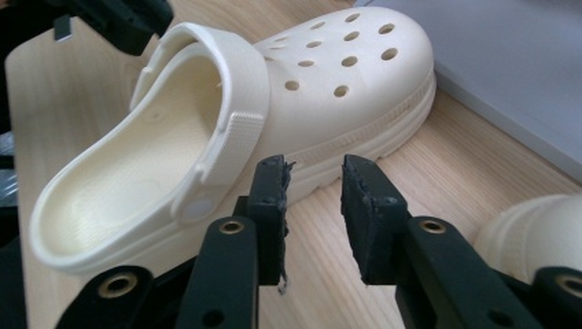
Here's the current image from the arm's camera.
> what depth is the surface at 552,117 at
183 mm
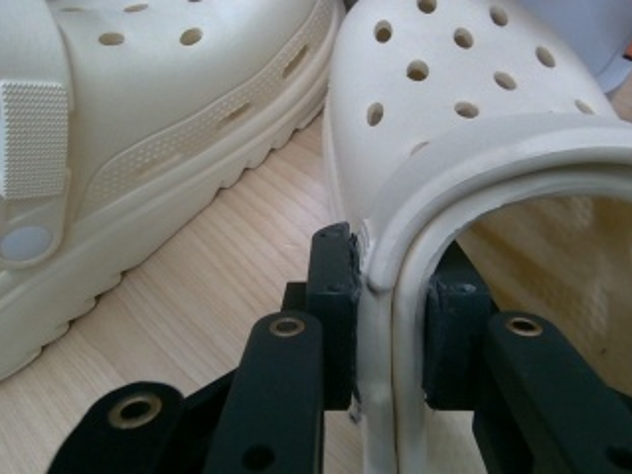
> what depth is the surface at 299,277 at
187 mm
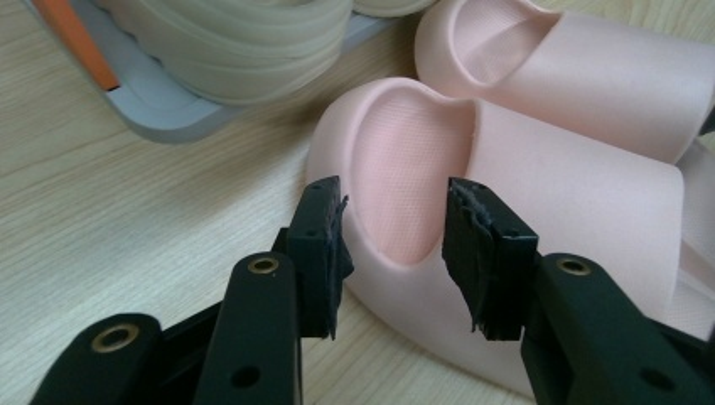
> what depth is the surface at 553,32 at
177 mm
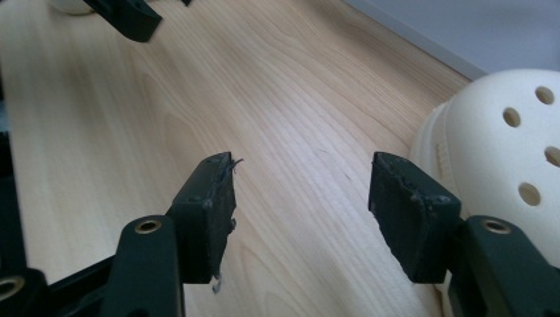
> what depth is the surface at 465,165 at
126 mm
